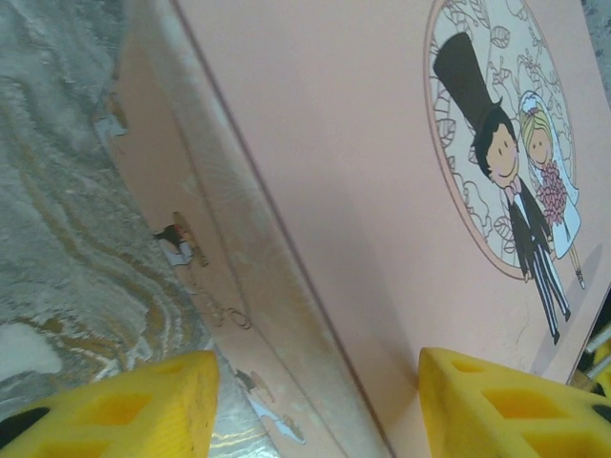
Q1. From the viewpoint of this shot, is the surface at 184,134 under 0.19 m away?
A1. Yes.

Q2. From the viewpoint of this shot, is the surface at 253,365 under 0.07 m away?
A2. No.

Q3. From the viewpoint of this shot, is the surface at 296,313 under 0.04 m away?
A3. No.

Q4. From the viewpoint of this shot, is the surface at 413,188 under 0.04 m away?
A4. No.

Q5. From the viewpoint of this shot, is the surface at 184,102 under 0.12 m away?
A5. Yes.

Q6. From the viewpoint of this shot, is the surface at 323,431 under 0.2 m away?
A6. Yes.

